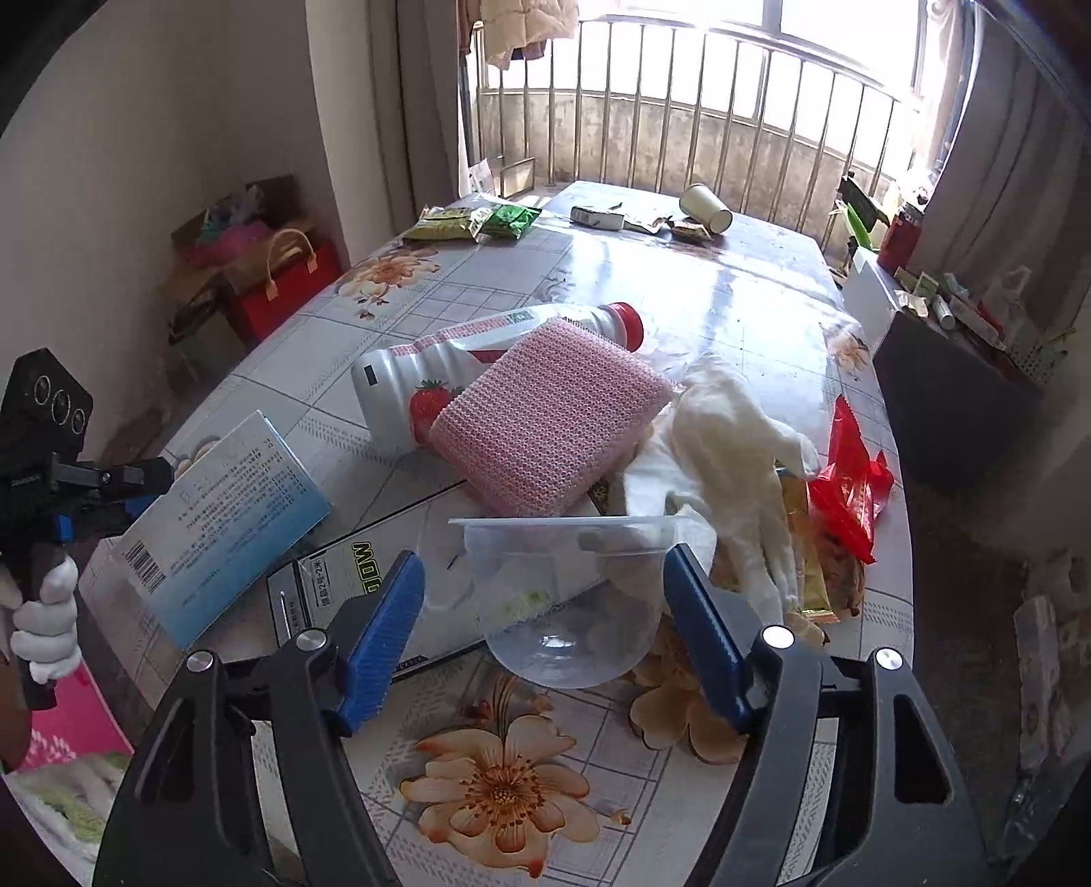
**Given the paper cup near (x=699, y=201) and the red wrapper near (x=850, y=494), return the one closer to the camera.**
red wrapper

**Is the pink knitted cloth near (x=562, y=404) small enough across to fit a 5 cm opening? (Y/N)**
N

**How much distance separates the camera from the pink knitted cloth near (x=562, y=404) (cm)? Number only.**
19.9

